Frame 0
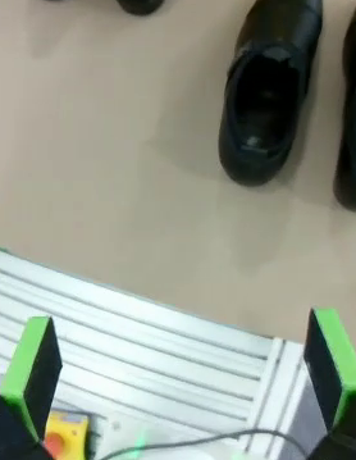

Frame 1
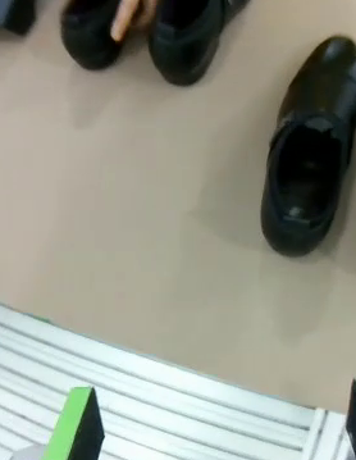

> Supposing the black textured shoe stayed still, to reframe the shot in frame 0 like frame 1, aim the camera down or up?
Up
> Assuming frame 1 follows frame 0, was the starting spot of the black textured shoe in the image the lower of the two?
No
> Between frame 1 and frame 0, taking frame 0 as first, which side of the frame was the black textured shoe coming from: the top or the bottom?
The top
